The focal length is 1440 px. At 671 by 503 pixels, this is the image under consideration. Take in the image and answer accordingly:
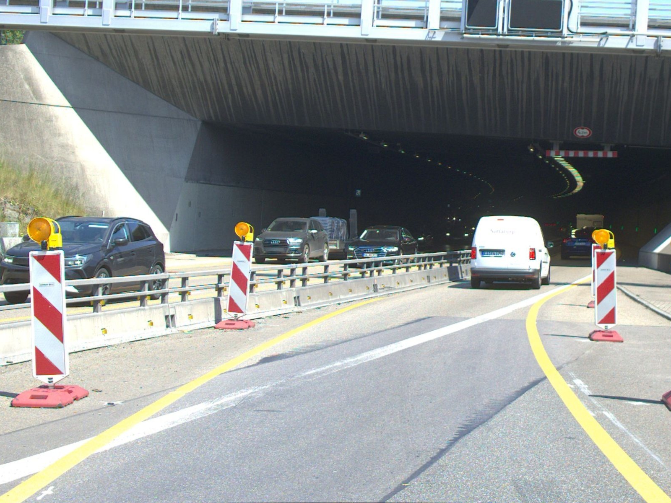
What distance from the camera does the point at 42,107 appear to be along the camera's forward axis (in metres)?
57.7

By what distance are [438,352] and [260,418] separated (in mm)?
6243

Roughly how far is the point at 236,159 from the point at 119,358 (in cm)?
5119

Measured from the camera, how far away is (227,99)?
62054 millimetres

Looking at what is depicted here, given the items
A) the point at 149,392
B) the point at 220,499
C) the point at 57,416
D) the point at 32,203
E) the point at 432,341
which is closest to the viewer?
the point at 220,499

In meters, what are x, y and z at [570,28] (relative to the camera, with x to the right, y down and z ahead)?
(6.11, -5.75, 37.26)

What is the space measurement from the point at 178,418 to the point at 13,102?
47775mm

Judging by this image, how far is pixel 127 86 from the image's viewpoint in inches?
2395

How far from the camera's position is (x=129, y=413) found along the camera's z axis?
11429 millimetres

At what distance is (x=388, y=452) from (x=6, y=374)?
566 centimetres

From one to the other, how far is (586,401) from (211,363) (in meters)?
4.28

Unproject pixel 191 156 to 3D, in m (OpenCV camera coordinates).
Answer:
(-6.20, -4.08, 61.68)

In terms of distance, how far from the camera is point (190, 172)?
61303mm

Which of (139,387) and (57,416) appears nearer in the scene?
(57,416)

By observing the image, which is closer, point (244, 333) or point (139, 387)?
point (139, 387)

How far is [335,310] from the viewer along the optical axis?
24853mm

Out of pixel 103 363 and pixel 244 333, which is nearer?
pixel 103 363

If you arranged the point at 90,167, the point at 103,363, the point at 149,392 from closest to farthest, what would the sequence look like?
the point at 149,392 → the point at 103,363 → the point at 90,167

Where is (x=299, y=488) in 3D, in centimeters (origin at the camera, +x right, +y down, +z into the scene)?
(-21, 137, 837)

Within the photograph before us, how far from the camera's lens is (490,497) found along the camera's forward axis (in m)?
8.28

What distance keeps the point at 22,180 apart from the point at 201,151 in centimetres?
1014

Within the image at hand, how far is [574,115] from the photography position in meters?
59.4

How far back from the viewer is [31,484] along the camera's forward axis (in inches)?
321
